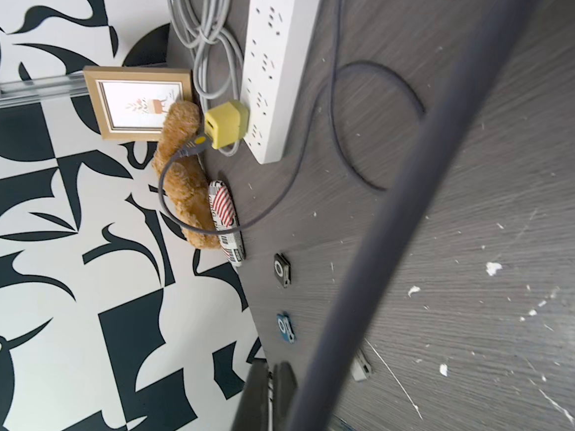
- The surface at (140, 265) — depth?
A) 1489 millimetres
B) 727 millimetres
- B)
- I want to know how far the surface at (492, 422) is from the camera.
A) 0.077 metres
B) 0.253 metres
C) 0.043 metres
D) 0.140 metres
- B)
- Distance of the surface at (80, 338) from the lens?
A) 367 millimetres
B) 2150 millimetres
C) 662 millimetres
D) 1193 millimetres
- C)
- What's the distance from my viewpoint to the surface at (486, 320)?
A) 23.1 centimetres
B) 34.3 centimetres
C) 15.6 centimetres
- A)
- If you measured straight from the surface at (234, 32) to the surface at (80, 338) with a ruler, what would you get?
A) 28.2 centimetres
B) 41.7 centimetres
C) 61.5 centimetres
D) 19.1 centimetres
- C)
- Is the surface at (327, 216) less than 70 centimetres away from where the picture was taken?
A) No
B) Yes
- B)
